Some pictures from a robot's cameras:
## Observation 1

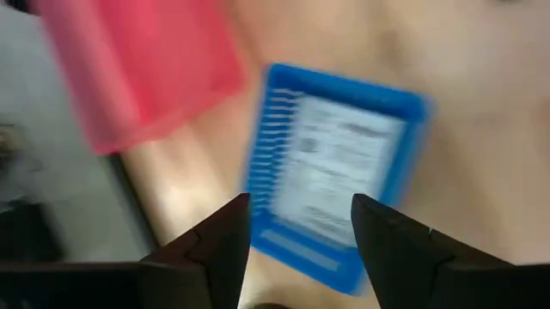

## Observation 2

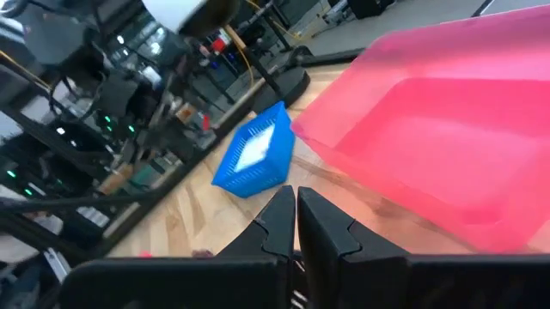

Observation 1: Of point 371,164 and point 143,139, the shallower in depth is point 371,164.
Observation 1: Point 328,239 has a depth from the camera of 23.3 cm.
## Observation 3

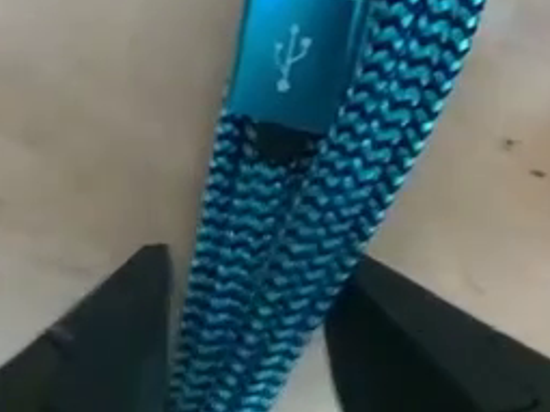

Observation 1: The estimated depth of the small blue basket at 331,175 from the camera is 22.2 cm.
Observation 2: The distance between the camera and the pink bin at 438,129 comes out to 28.9 cm.
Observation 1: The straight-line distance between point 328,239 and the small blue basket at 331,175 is 5.6 cm.
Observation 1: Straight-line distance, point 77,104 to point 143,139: 7.6 cm.
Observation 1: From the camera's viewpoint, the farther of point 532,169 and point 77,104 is point 77,104.
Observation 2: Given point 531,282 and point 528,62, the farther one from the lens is point 528,62.
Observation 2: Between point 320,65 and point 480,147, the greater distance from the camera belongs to point 320,65.
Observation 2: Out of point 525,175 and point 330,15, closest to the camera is point 525,175.
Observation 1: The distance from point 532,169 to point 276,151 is 18.7 cm.
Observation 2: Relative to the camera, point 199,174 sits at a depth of 67.5 cm.
